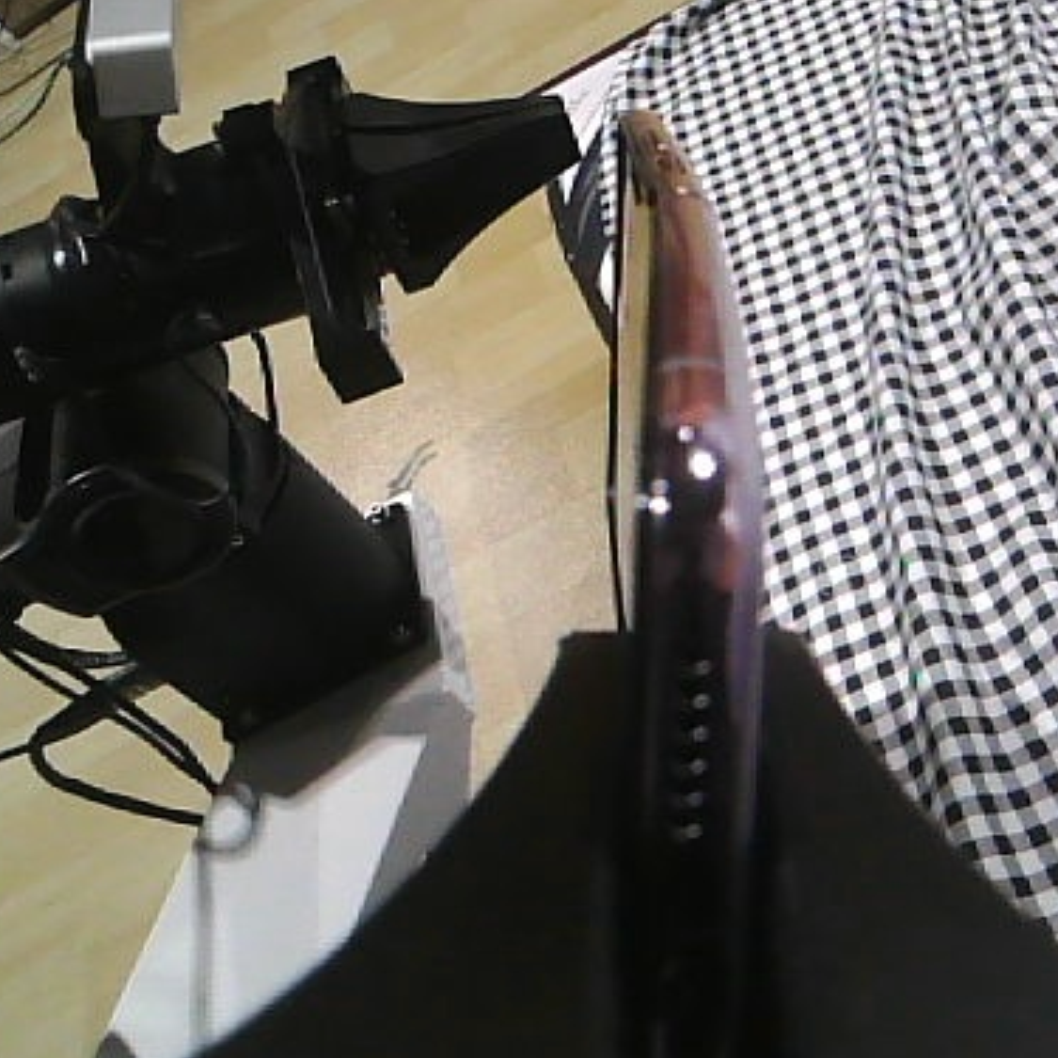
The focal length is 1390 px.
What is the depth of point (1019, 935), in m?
0.07
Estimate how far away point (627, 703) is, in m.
0.10
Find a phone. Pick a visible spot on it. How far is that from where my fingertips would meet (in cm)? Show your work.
Where the fingertips would meet: at (684, 740), depth ~ 12.0 cm
Phone: at (684, 416), depth ~ 10.5 cm
Ahead = object depth - fingertip depth = 10.5 - 12.0 = -1.5 cm
Right of the fingertips ~ 0.0 cm
Down from the fingertips ~ -2.8 cm
Total distance = sqrt(ahead**2 + right**2 + down**2) = sqrt((-1.5)**2 + 0.0**2 + (-2.8)**2) = 3.2 cm
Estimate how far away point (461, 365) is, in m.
1.96
